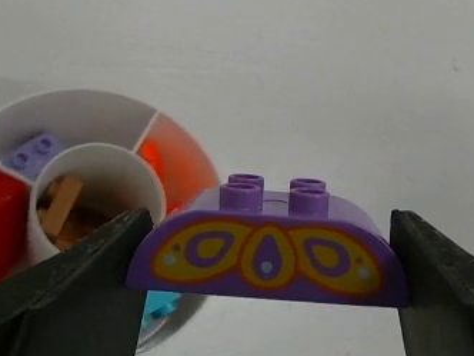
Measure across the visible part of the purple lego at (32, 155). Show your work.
Real size ≈ 2.7 cm
Edges: (17, 171), (53, 134)
Size in the image = √((53 - 17)² + (171 - 134)²) = 52 px
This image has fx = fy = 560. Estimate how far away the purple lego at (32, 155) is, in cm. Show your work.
Distance from the camera = focal length × real size / size in the image = 560 × 2.7 / 52 = 29.1 cm
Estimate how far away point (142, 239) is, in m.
0.135
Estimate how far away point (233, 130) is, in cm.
44.9
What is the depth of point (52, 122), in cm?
31.2
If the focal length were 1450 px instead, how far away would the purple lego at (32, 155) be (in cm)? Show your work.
Distance from the camera = focal length × real size / size in the image = 1450 × 2.7 / 52 = 75.3 cm
